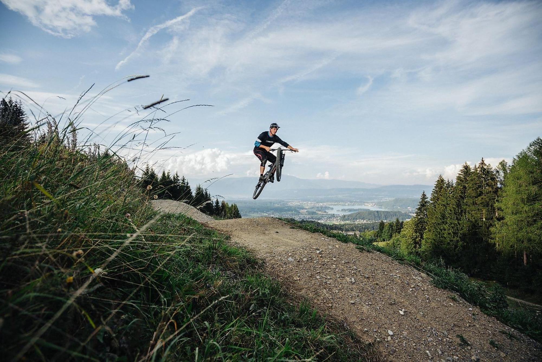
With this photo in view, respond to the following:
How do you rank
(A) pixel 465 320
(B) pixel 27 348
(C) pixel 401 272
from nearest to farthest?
1. (B) pixel 27 348
2. (A) pixel 465 320
3. (C) pixel 401 272

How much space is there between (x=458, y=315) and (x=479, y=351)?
4.03 feet

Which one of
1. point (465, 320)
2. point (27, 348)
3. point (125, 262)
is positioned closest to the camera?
point (27, 348)

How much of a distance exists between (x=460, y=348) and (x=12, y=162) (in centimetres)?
846

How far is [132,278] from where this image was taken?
2.11 meters

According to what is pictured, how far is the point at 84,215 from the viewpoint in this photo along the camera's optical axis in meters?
1.95

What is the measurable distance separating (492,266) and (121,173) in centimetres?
3692

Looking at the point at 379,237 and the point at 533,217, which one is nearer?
the point at 533,217

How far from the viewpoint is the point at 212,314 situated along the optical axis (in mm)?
2674

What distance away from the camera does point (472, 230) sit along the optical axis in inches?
1218

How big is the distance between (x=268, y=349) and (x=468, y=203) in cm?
3958

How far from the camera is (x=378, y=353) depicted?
14.8 feet

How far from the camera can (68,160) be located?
279cm

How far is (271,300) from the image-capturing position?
397 centimetres

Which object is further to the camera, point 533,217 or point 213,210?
point 213,210

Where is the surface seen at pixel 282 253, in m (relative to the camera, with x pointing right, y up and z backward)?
(0.34, -2.12, -7.14)

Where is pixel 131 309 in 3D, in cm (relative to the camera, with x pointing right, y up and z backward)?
(-110, -101, -192)

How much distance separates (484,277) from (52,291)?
3848cm

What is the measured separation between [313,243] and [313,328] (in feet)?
15.5

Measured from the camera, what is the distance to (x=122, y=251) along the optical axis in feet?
7.11

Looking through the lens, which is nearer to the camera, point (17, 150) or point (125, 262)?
point (125, 262)

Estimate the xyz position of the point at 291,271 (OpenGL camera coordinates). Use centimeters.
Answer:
(52, -231, -627)

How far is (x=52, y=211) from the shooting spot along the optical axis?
173cm
